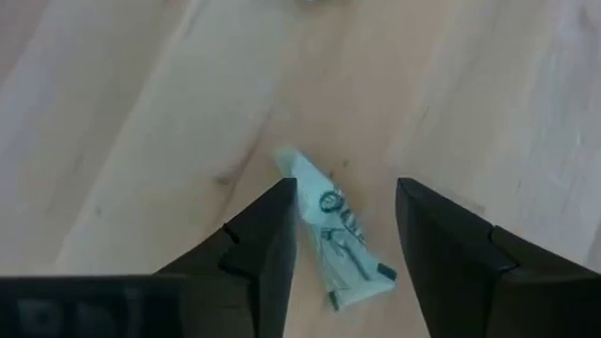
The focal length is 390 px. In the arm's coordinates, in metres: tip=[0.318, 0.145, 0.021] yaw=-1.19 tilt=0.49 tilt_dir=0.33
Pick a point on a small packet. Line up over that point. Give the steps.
Small packet: pixel (359, 276)
Spot straight below the gripper: (346, 196)
Gap right in the image ≈ 0.004 m
Gap up in the image ≈ -0.026 m
Image right, in the arm's axes = (cos(yaw), sin(yaw)) = (cos(-1.19), sin(-1.19)) = (0.372, -0.928)
Image up, in the arm's axes = (-sin(yaw), cos(yaw)) = (0.928, 0.372)
Move = gap right · image right + gap up · image up = 0.004 · (0.372, -0.928) + (-0.026) · (0.928, 0.372) = (-0.023, -0.013) m
Goal = tip + move = (0.318, 0.145) + (-0.023, -0.013) = (0.295, 0.132) m
Distance to move = √((-0.023)² + (-0.013)²) = 0.026 m
Lined up to begin with (within 0.02 m)? 0.026 ≥ 0.02, so no
